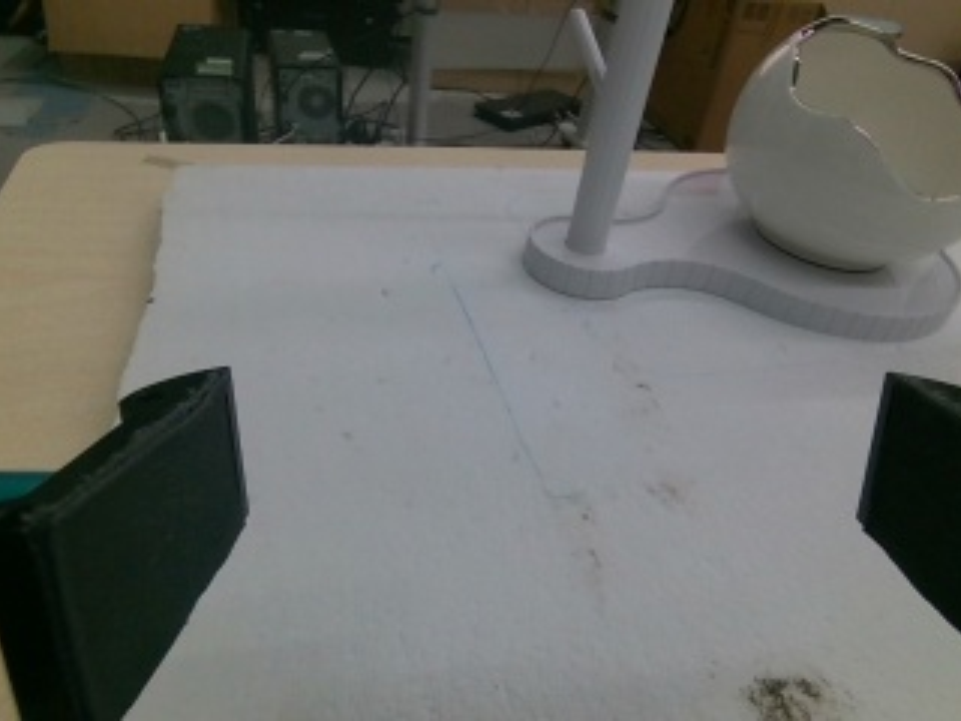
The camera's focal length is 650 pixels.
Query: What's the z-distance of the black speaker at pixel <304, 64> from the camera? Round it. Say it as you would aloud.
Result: One hundred fifty-one centimetres
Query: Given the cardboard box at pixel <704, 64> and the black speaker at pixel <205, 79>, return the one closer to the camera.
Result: The black speaker
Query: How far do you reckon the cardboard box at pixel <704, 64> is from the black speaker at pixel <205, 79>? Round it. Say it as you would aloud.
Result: One hundred sixty-four centimetres
